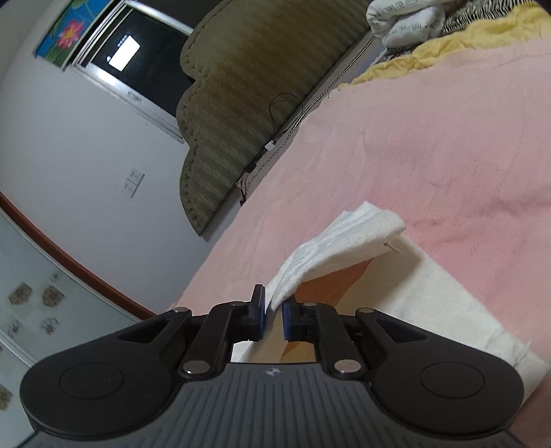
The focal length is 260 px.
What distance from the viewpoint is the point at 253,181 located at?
3.639 feet

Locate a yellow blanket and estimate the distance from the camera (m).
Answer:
[448,45], 0.263 m

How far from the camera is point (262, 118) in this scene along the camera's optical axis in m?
1.293

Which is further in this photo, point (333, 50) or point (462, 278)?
point (333, 50)

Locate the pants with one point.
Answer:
(331, 248)

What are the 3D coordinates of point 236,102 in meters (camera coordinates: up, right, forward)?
(0.708, -0.211, 1.243)

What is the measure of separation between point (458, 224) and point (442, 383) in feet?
0.423

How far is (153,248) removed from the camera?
4.989 feet

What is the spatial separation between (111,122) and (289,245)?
4.953ft

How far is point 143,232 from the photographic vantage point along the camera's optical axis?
4.841ft

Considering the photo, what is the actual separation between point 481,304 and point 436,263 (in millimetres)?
44

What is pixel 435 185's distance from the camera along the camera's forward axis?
0.170m

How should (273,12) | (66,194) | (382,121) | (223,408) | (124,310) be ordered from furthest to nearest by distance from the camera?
(124,310)
(66,194)
(273,12)
(382,121)
(223,408)

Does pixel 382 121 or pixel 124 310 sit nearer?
pixel 382 121

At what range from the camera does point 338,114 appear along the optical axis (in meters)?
0.469

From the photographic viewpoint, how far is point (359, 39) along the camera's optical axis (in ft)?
3.812

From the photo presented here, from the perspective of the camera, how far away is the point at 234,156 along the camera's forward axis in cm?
135.2

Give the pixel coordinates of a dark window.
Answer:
(145, 65)

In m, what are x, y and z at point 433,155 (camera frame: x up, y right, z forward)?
(0.068, 0.137, 0.187)

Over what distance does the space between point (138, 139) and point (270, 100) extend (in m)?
0.792
